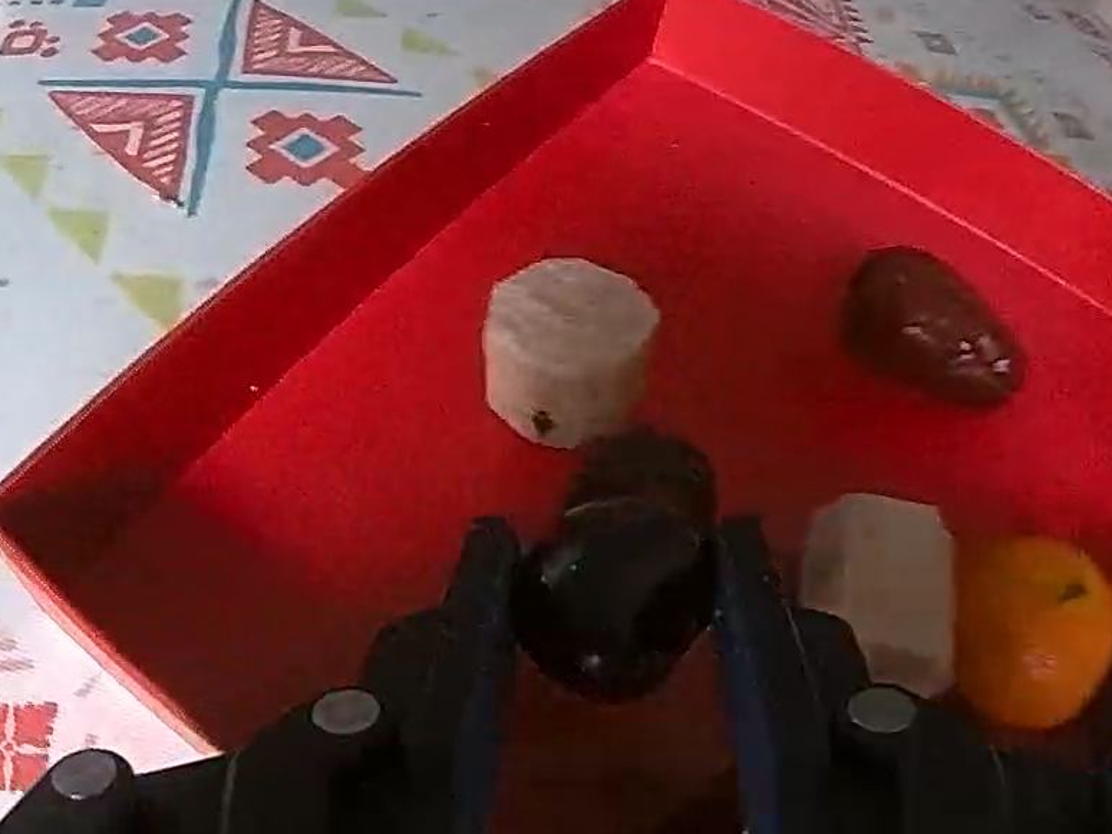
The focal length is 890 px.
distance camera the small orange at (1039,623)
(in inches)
5.1 inches
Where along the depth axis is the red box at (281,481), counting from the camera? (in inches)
5.7 inches
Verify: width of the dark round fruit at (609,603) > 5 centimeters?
no
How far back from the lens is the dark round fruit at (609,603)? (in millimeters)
108 millimeters
